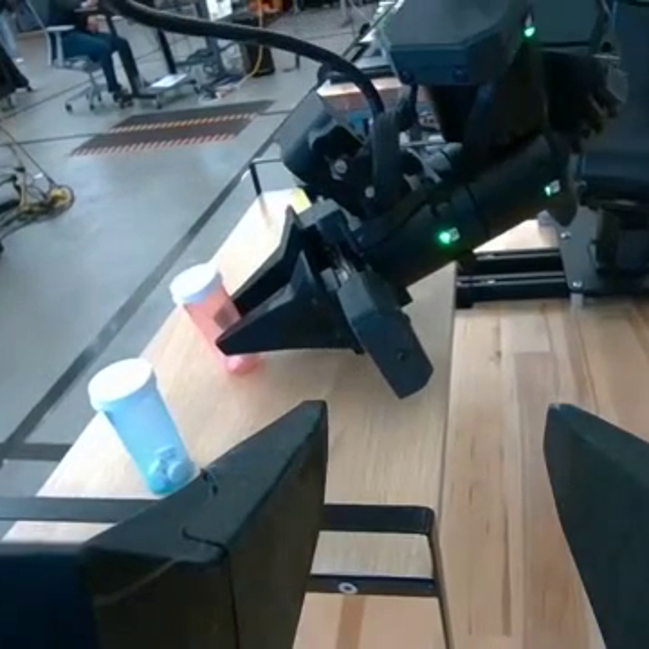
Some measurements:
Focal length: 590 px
The pink bottle is on the left or the right of the end effector?
A. left
B. right
A
Is the fingertip distance to the white cap at x=125, y=377 shorter than 0.083 metres?
A. Yes
B. No
B
Along the approach axis only, how far from the fingertips to the pink bottle?
A. 0.124 metres
B. 0.215 metres
B
